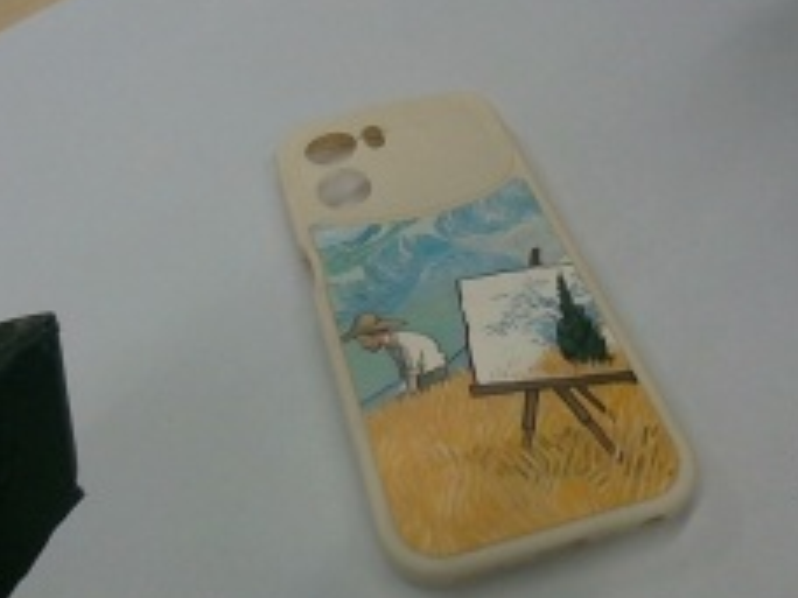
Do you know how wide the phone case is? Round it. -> 0.08 m
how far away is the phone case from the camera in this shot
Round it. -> 0.18 m
